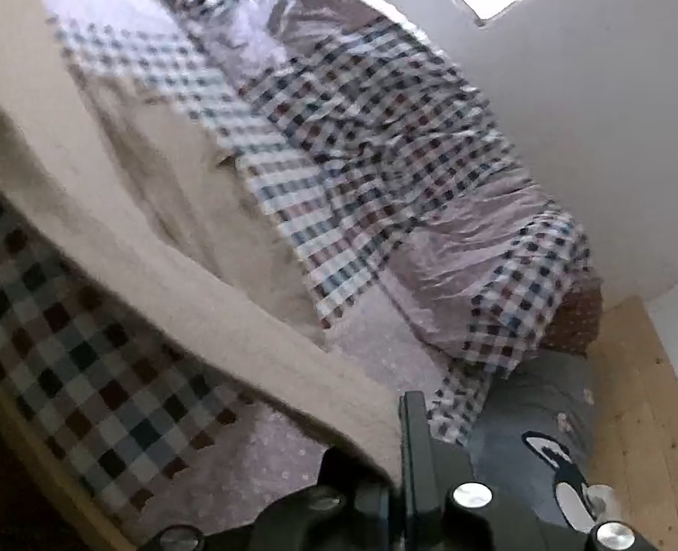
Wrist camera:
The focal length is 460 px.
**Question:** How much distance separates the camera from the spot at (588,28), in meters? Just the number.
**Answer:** 1.235

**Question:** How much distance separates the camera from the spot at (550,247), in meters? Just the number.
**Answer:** 0.994

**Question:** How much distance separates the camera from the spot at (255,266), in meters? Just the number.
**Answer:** 0.687

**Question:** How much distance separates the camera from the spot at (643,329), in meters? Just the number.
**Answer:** 1.233

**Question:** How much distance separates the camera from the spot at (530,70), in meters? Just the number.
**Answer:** 1.363

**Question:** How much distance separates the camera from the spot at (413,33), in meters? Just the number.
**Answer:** 1.177

